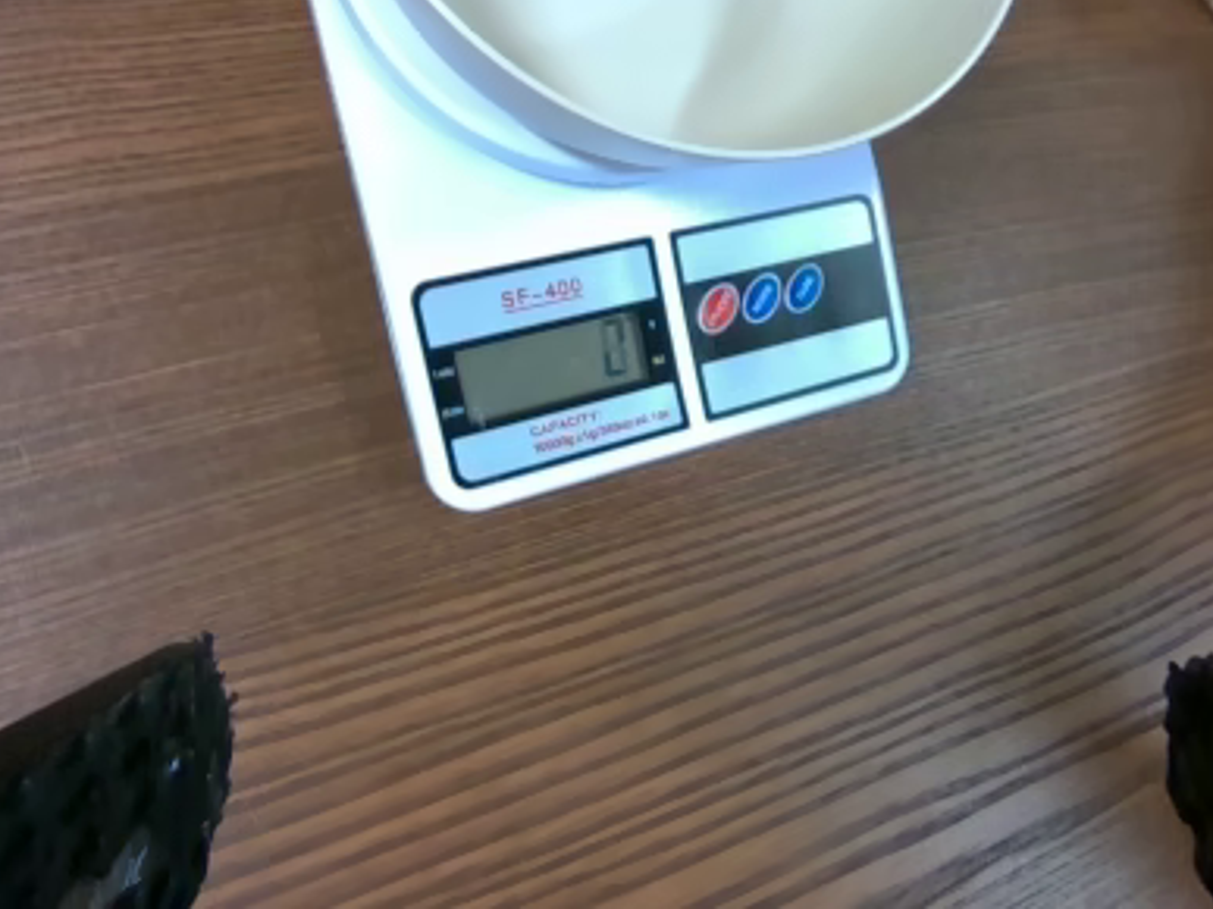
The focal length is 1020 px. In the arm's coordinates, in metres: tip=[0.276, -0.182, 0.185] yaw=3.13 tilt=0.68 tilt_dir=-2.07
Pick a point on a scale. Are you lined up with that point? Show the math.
Scale: at (640, 311)
Going straight down, the gripper lands at: (460, 557)
Error right in the picture ≈ 0.044 m
Error up in the picture ≈ 0.069 m
Picture right, in the arm's axes = (cos(yaw), sin(yaw)) = (cos(3.13), sin(3.13)) = (-1.000, 0.012)
Picture up, in the arm's axes = (-sin(yaw), cos(yaw)) = (-0.012, -1.000)
Move = error right × picture right + error up × picture up = 0.044 × (-1.000, 0.012) + 0.069 × (-0.012, -1.000) = (-0.045, -0.068) m
New position = tip + move = (0.276, -0.182) + (-0.045, -0.068) = (0.231, -0.250) m
Length of the move = √((-0.045)² + (-0.068)²) = 0.082 m
Lined up (within 0.02 m)? 0.082 ≥ 0.02, so no
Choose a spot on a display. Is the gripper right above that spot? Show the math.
Display: at (572, 362)
Going straight down, the gripper lands at: (460, 557)
Error right in the picture ≈ 0.025 m
Error up in the picture ≈ 0.053 m
Picture right, in the arm's axes = (cos(yaw), sin(yaw)) = (cos(3.13), sin(3.13)) = (-1.000, 0.012)
Picture up, in the arm's axes = (-sin(yaw), cos(yaw)) = (-0.012, -1.000)
Move = error right × picture right + error up × picture up = 0.025 × (-1.000, 0.012) + 0.053 × (-0.012, -1.000) = (-0.026, -0.053) m
New position = tip + move = (0.276, -0.182) + (-0.026, -0.053) = (0.250, -0.235) m
Length of the move = √((-0.026)² + (-0.053)²) = 0.059 m
Lined up (within 0.02 m)? 0.059 ≥ 0.02, so no
